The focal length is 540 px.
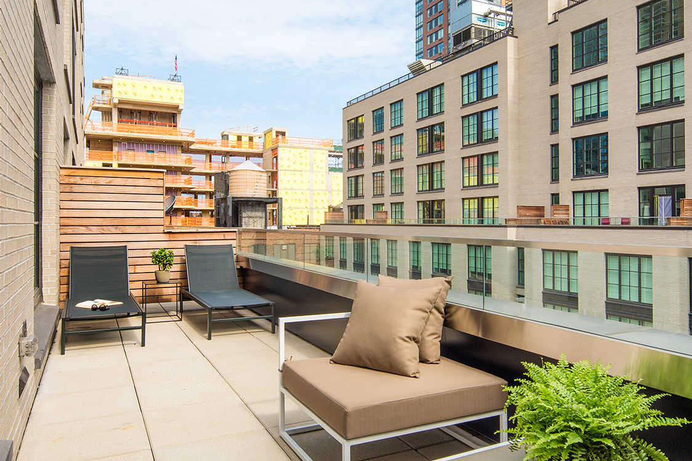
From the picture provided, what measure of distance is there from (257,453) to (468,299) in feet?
4.85

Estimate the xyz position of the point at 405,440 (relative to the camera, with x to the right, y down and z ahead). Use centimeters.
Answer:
(35, 120, 309)

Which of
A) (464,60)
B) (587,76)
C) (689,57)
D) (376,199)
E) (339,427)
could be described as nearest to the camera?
(339,427)

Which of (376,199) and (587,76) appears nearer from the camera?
(587,76)

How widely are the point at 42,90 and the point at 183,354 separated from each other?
3.39 meters

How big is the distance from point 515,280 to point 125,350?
412cm

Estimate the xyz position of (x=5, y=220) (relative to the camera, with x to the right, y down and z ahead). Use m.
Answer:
(-1.47, -0.05, 2.40)

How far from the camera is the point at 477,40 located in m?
27.0

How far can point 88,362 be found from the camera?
16.7 feet

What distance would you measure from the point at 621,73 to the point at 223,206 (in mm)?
14958

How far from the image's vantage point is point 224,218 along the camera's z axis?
14.3 metres

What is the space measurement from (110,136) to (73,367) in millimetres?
33756

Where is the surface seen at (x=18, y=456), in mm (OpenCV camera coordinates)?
(-1748, 1208, 2994)

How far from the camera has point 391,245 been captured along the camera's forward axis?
4.27 metres

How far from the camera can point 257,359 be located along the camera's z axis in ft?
16.5

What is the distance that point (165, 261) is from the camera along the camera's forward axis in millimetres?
7868

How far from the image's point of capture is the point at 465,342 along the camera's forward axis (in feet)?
10.6

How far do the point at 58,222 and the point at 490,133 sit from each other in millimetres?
20882

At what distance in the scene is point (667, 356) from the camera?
205cm

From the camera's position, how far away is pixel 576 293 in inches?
104

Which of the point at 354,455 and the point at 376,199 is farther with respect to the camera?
the point at 376,199

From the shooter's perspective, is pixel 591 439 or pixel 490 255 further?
pixel 490 255

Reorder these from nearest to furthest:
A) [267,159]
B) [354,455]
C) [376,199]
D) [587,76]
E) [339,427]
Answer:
[339,427], [354,455], [587,76], [376,199], [267,159]
